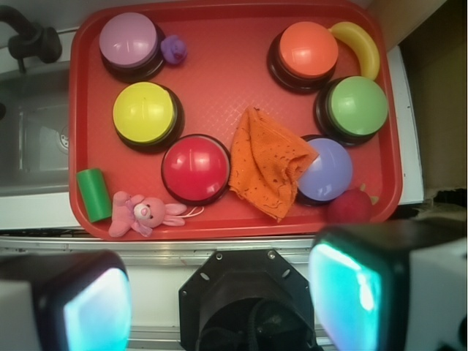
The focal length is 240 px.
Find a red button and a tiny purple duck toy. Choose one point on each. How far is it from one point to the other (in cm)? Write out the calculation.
Red button: pixel (195, 168), depth ≈ 26.6 cm
Tiny purple duck toy: pixel (173, 50), depth ≈ 28.1 cm
Gap in the image plane ≈ 14.5 cm
Depth gap = 28.1 − 26.6 = 1.5 cm
Distance = √(gap in the image plane² + depth gap²) = √(14.5² + 1.5²) = 14.6 cm
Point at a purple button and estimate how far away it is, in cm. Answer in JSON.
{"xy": [129, 41], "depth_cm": 27.5}
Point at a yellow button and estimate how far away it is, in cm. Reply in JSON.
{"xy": [145, 112], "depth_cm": 27.0}
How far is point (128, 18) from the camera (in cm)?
27.7
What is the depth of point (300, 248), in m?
0.291
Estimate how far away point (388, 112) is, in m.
0.291
